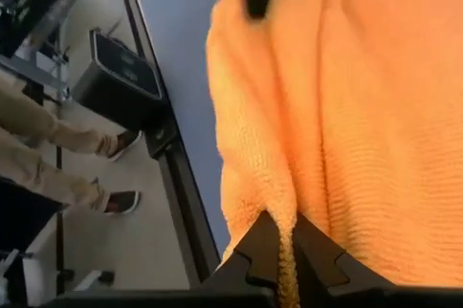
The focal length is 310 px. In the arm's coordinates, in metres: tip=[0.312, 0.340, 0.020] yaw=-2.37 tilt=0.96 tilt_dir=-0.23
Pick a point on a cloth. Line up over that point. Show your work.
Cloth: pixel (381, 96)
Spot straight below the gripper: (303, 234)
Gap right in the image ≈ 0.037 m
Gap up in the image ≈ 0.050 m
Image right, in the arm's axes = (cos(yaw), sin(yaw)) = (cos(-2.37), sin(-2.37)) = (-0.717, -0.697)
Image up, in the arm's axes = (-sin(yaw), cos(yaw)) = (0.697, -0.717)
Move = gap right · image right + gap up · image up = 0.037 · (-0.717, -0.697) + 0.050 · (0.697, -0.717) = (0.008, -0.062) m
New position = tip + move = (0.312, 0.340) + (0.008, -0.062) = (0.320, 0.278) m
Distance to move = √(0.008² + (-0.062)²) = 0.063 m
Lined up already (within 0.02 m)? 0.063 ≥ 0.02, so no
